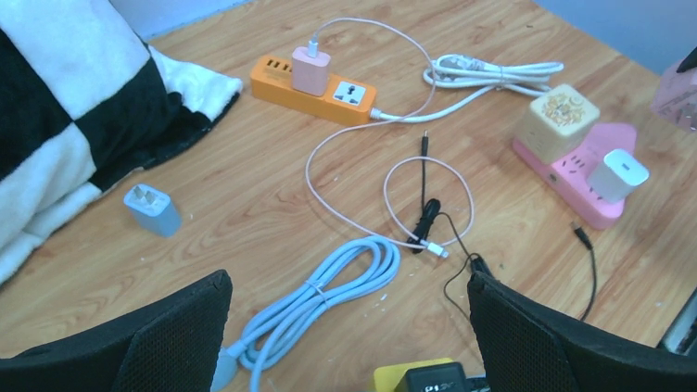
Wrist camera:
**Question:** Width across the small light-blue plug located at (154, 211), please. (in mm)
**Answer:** I'd say 60mm.

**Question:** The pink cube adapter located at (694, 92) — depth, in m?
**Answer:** That's 0.403m.

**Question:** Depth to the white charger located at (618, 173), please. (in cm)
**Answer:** It's roughly 40.1cm from the lens.

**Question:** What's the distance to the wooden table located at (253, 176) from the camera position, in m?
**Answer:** The wooden table located at (253, 176) sits about 0.457m away.

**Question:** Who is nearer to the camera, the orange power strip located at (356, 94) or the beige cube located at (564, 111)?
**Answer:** The beige cube is closer to the camera.

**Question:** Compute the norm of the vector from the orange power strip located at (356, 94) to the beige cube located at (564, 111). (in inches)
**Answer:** I get 9.2in.

